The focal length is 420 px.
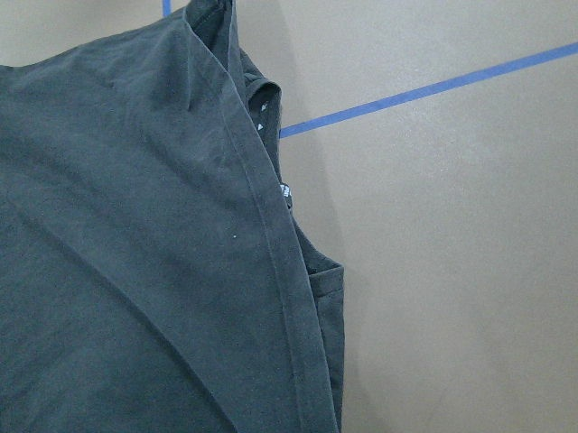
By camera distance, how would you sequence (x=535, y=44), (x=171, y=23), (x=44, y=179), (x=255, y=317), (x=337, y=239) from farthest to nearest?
(x=171, y=23) > (x=44, y=179) > (x=535, y=44) > (x=337, y=239) > (x=255, y=317)

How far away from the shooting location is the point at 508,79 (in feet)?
1.081

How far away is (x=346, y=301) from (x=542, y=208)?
0.147 meters

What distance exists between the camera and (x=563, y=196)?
283 millimetres

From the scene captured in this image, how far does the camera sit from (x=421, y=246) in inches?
11.49

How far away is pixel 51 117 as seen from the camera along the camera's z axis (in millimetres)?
429

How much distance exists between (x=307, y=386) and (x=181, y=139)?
22.8 centimetres

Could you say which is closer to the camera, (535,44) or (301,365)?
(301,365)

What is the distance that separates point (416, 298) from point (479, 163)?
0.112m

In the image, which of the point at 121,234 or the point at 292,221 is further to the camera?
the point at 121,234

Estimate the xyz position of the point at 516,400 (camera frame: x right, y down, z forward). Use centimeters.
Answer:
(13.1, 10.8, 24.1)

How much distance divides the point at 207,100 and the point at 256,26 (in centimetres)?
11.2

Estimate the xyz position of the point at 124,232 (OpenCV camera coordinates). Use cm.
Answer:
(-13.5, 1.4, 34.1)

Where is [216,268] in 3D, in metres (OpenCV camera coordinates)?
(-0.055, 0.039, 0.309)

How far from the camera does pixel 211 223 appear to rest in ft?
1.069

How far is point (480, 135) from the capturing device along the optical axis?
0.316m

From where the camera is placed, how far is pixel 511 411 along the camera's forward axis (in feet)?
0.787

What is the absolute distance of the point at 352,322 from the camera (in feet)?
0.925

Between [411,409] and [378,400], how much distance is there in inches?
0.77

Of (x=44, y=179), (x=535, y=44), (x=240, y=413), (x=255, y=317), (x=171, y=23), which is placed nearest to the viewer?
(x=240, y=413)

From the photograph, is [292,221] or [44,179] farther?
[44,179]

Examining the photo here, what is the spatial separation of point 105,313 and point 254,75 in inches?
9.52

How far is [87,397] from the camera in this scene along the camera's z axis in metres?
0.292
